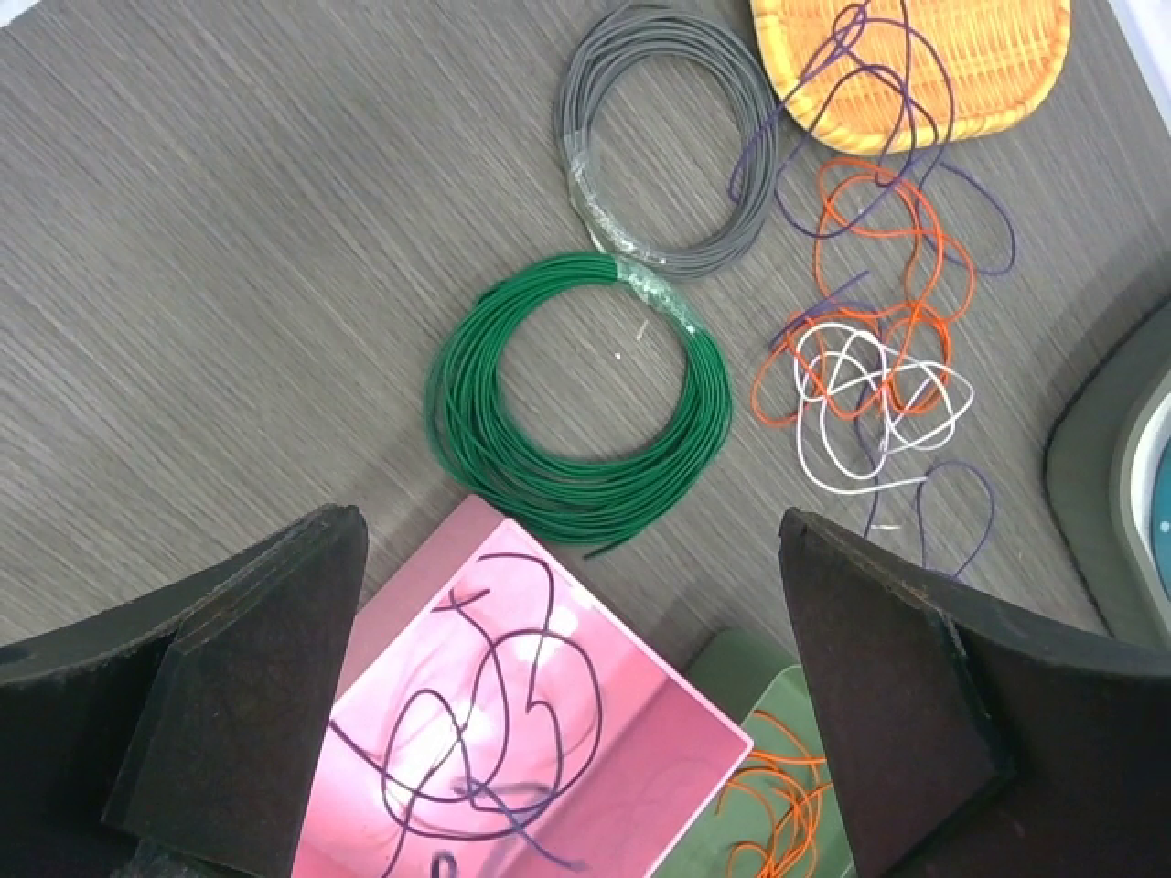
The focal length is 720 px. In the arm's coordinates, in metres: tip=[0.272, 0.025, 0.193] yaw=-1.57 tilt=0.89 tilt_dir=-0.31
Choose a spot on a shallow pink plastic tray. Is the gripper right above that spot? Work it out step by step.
Shallow pink plastic tray: at (668, 749)
Going straight down, the gripper lands at: (429, 467)
Offset right in the image ≈ 0.101 m
Offset up in the image ≈ -0.128 m
Image right, in the arm's axes = (cos(yaw), sin(yaw)) = (cos(-1.57), sin(-1.57)) = (0.001, -1.000)
Image up, in the arm's axes = (-sin(yaw), cos(yaw)) = (1.000, 0.001)
Move = offset right × image right + offset up × image up = 0.101 × (0.001, -1.000) + (-0.128) × (1.000, 0.001) = (-0.128, -0.101) m
Goal = tip + move = (0.272, 0.025) + (-0.128, -0.101) = (0.144, -0.076) m
Distance to move = √((-0.128)² + (-0.101)²) = 0.163 m
Lined up (within 0.02 m)? 0.163 ≥ 0.02, so no
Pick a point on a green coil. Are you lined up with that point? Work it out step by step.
Green coil: at (575, 502)
Going straight down, the gripper lands at: (429, 467)
Offset right in the image ≈ 0.066 m
Offset up in the image ≈ -0.017 m
Image right, in the arm's axes = (cos(yaw), sin(yaw)) = (cos(-1.57), sin(-1.57)) = (0.001, -1.000)
Image up, in the arm's axes = (-sin(yaw), cos(yaw)) = (1.000, 0.001)
Move = offset right × image right + offset up × image up = 0.066 × (0.001, -1.000) + (-0.017) × (1.000, 0.001) = (-0.017, -0.066) m
Goal = tip + move = (0.272, 0.025) + (-0.017, -0.066) = (0.255, -0.041) m
Distance to move = √((-0.017)² + (-0.066)²) = 0.068 m
Lined up (within 0.02 m)? 0.068 ≥ 0.02, so no
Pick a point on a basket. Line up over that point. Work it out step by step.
Basket: at (1001, 50)
Going straight down, the gripper lands at: (429, 467)
Offset right in the image ≈ 0.304 m
Offset up in the image ≈ 0.222 m
Image right, in the arm's axes = (cos(yaw), sin(yaw)) = (cos(-1.57), sin(-1.57)) = (0.001, -1.000)
Image up, in the arm's axes = (-sin(yaw), cos(yaw)) = (1.000, 0.001)
Move = offset right × image right + offset up × image up = 0.304 × (0.001, -1.000) + 0.222 × (1.000, 0.001) = (0.222, -0.304) m
Goal = tip + move = (0.272, 0.025) + (0.222, -0.304) = (0.494, -0.279) m
Distance to move = √(0.222² + (-0.304)²) = 0.376 m
Lined up before moving (within 0.02 m)? 0.376 ≥ 0.02, so no
